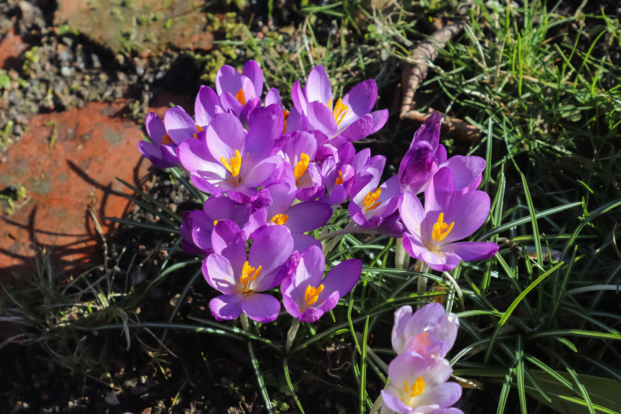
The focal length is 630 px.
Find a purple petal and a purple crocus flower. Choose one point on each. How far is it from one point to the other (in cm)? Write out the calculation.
Purple petal: pixel (471, 250), depth ≈ 31.3 cm
Purple crocus flower: pixel (234, 155), depth ≈ 33.7 cm
Offset across the image ≈ 13.0 cm
Depth offset = 33.7 − 31.3 = 2.4 cm
Total distance = √(offset across the image² + depth offset²) = √(13.0² + 2.4²) = 13.2 cm
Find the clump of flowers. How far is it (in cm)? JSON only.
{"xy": [302, 197], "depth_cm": 32.2}
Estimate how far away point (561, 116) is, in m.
0.484
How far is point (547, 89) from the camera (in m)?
0.495
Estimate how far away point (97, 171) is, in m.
0.488
